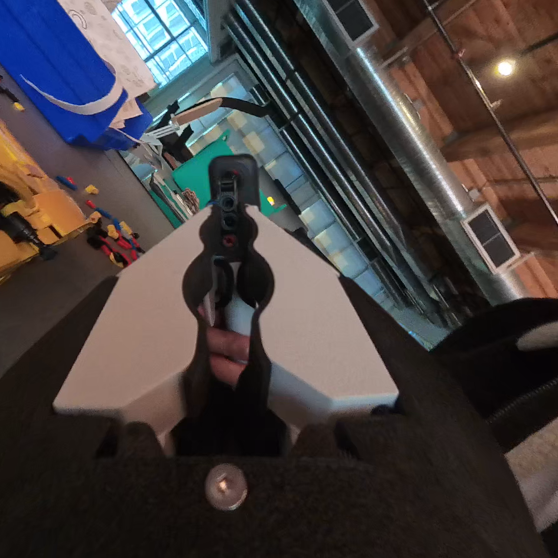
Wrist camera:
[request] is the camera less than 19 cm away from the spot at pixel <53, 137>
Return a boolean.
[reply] false
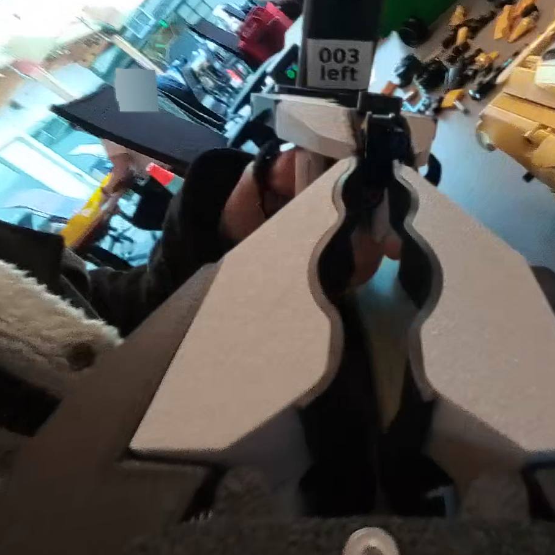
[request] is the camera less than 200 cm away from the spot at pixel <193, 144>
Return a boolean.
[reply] true
